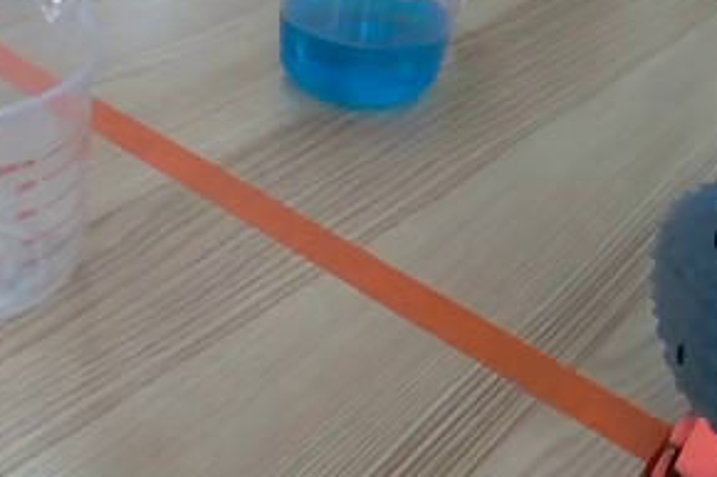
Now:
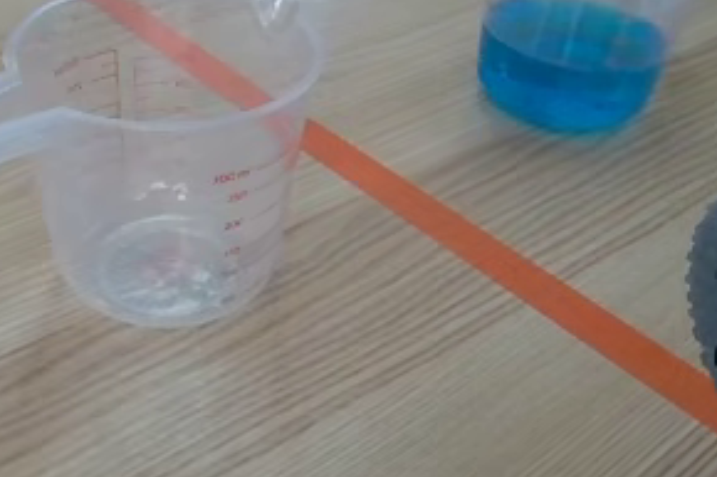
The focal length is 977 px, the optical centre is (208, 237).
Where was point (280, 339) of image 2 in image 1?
[90, 324]
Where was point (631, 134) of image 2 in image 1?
[425, 107]
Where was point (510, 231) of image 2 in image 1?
[311, 204]
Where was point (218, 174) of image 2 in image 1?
[3, 165]
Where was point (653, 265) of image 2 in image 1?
[443, 226]
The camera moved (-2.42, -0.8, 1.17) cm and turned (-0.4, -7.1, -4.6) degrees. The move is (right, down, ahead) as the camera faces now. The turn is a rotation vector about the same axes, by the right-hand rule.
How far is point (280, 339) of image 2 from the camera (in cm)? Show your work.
Same point in image 1: (90, 324)
Lens distortion: small
Without the rotation = (90, 324) rotated by (0.4, 7.1, 4.6) degrees = (205, 312)
Shift in x = 205 - 280 = -75 px
Pixels from centre = 205 - 208 = -3 px
Depth = (focal length * move right - pixels from centre * move ahead) / shift = (977 * (-2.42) - (-3) * 1.17) / (-75) = (-2364.34 - (-3.51)) / (-75) = -2360.83 / (-75) = 31.5 cm
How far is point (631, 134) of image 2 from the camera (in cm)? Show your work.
Same point in image 1: (425, 107)
Lens distortion: small
Without the rotation = (425, 107) rotated by (0.4, 7.1, 4.6) degrees = (567, 119)
Shift in x = 567 - 631 = -64 px
Pixels from centre = 567 - 208 = 359 px
Depth = (focal length * move right - pixels from centre * move ahead) / shift = (977 * (-2.42) - 359 * 1.17) / (-64) = (-2364.34 - 420.03) / (-64) = -2784.37 / (-64) = 43.5 cm
